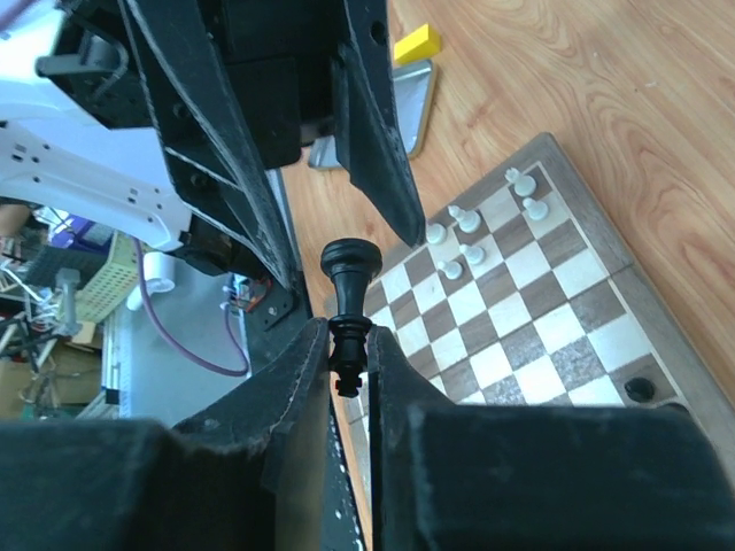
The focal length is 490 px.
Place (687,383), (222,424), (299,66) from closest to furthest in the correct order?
1. (222,424)
2. (299,66)
3. (687,383)

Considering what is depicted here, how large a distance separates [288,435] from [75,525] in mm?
40

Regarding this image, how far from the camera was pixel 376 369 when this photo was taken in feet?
0.344

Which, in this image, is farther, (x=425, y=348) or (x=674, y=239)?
(x=425, y=348)

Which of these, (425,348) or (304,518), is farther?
(425,348)

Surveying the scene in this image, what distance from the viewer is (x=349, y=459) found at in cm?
49.8

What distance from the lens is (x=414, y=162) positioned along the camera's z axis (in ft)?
1.802

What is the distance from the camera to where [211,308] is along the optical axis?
2.518 feet

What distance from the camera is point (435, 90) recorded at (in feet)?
1.829

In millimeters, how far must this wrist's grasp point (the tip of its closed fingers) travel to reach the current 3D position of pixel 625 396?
250

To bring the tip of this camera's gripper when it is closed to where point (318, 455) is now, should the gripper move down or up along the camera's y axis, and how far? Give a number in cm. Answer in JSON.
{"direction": "down", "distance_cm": 2.1}

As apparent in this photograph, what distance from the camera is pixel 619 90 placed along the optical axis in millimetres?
404

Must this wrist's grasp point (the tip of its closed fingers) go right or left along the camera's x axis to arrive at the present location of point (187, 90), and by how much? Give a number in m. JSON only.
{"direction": "left", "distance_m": 0.053}

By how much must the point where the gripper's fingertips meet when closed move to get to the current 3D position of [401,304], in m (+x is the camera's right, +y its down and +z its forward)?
(0.038, 0.011, 0.324)

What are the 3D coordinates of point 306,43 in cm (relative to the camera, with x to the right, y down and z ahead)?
(-2.5, -9.3, 19.7)

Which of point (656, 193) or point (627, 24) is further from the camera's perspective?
point (627, 24)

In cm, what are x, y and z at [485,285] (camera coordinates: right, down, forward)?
(9.9, 0.8, 41.3)

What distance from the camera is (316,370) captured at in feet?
0.353

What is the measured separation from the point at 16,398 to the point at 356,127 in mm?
3613

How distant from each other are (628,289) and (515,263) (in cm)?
9.0

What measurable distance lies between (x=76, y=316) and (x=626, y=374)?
109.0 cm

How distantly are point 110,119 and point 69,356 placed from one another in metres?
3.041

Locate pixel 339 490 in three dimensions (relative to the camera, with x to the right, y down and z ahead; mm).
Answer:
(-28, 217, 496)

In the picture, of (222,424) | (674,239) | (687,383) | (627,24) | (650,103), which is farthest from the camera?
(627,24)

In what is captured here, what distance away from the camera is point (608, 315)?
0.339 m

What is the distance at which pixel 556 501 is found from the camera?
3.1cm

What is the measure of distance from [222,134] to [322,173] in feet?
1.677
